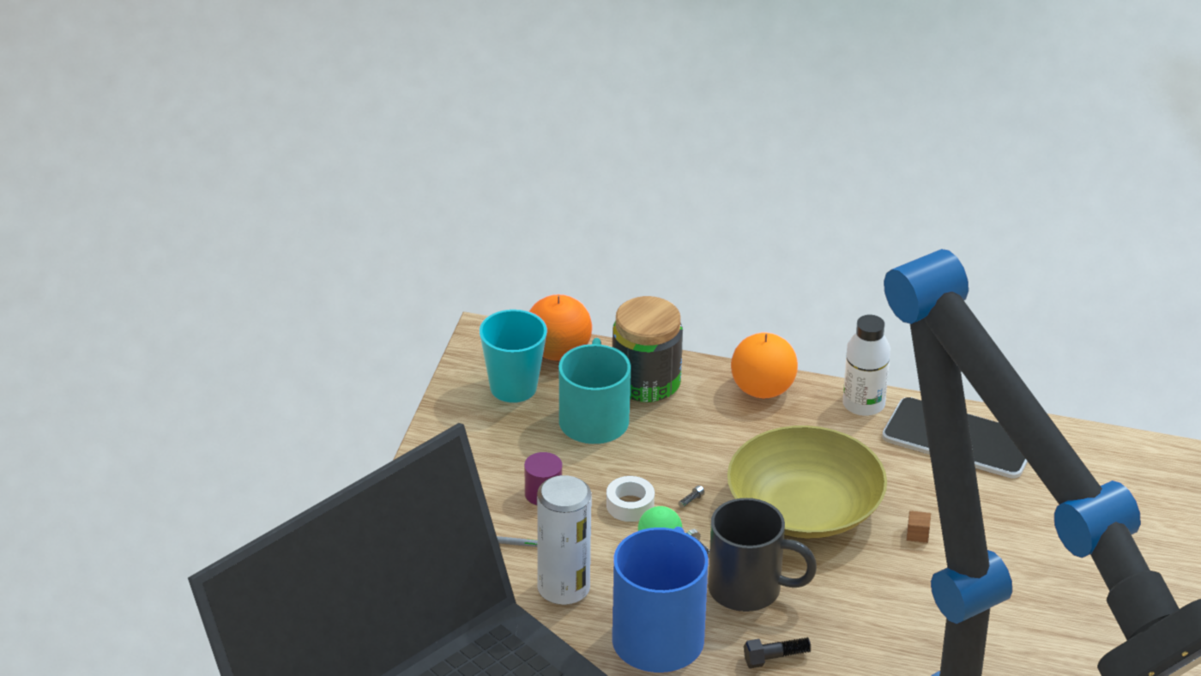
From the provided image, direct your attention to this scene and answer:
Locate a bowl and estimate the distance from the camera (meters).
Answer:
(810, 478), 3.240 meters

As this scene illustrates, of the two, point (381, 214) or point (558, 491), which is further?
point (381, 214)

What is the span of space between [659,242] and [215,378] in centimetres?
75.7

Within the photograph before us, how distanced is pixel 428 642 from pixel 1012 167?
7.562ft

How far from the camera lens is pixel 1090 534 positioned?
2.69 m

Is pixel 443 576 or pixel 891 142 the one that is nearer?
pixel 443 576

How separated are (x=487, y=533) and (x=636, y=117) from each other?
221.5 centimetres

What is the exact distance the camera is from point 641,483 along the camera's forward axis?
3.21 meters

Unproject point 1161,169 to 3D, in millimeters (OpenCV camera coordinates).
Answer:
(926, -278, 5082)

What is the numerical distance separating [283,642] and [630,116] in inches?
94.23

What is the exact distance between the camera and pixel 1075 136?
5150mm

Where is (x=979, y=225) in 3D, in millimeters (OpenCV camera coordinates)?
(609, -181, 4957)

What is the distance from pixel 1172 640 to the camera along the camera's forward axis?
8.639 feet

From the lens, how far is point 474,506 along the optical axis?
3028 mm

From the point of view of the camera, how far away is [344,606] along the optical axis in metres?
2.94

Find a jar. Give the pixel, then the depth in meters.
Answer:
[650,346], 3.287 meters

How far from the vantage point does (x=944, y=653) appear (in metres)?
2.92

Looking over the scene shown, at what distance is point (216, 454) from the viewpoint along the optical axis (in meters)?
4.50

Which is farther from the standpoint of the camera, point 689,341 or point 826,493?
point 689,341
